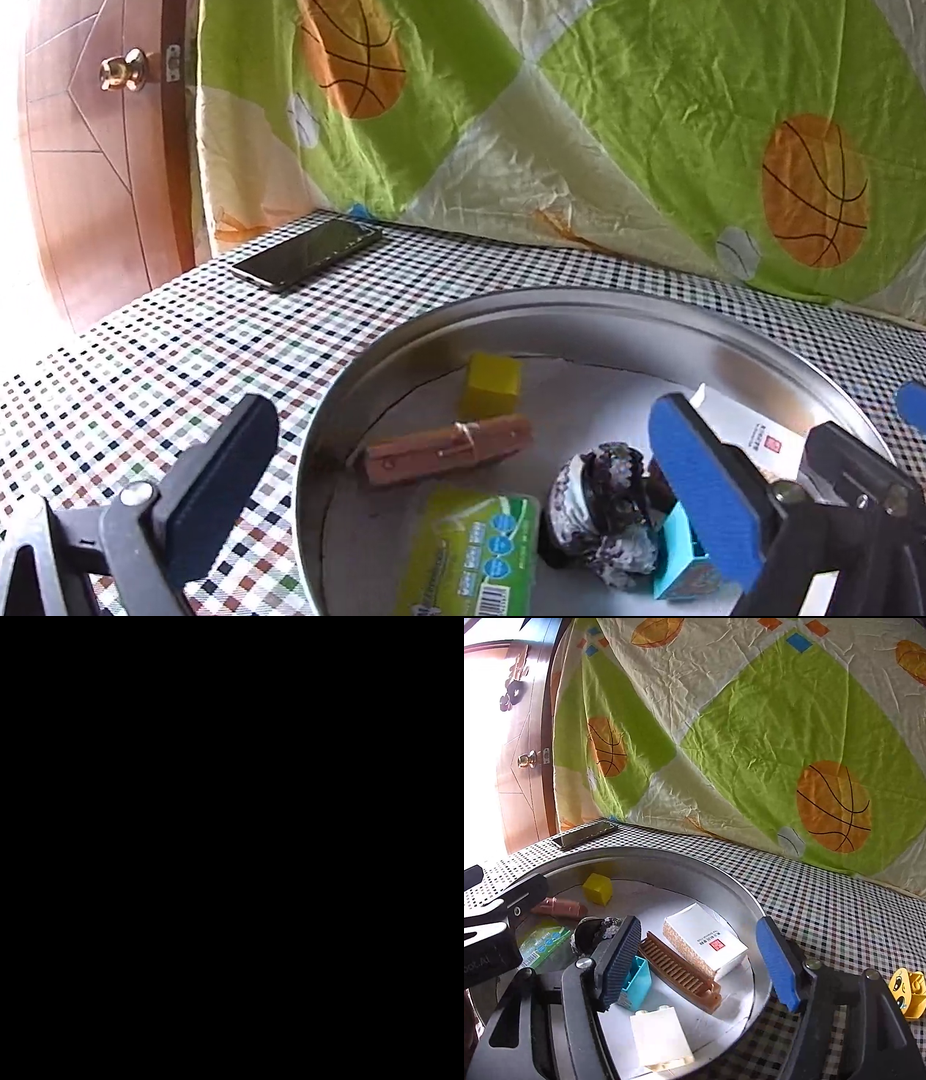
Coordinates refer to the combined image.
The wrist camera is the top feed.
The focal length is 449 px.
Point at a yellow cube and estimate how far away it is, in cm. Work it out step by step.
Location: (490, 387)
Endpoints: (463, 383), (519, 393)
Span in pixels = √((519 - 463)² + (393 - 383)²) = 57 px
Actual span ≈ 2.9 cm
Depth = focal length × actual span / span in pixels = 449 × 2.9 / 57 = 22.8 cm
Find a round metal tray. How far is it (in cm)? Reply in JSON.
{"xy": [620, 303], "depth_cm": 26.7}
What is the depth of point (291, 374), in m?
0.273
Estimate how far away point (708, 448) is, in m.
0.080
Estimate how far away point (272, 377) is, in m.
0.266
